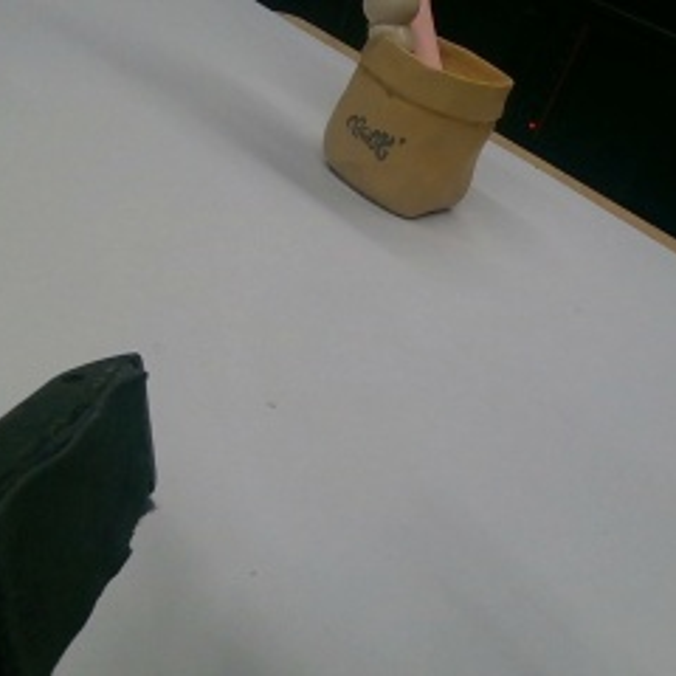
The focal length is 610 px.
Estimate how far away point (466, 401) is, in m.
0.225
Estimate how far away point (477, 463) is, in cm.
20.2
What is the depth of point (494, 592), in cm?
16.5
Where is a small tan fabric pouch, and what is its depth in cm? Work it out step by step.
Location: (415, 114)
Edges: (343, 91), (476, 152)
Apparent size = sqrt((476 - 343)^2 + (152 - 91)^2) = 146 px
True size ≈ 7.7 cm
Distance = focal length * true size / apparent size = 610 * 7.7 / 146 = 32.2 cm
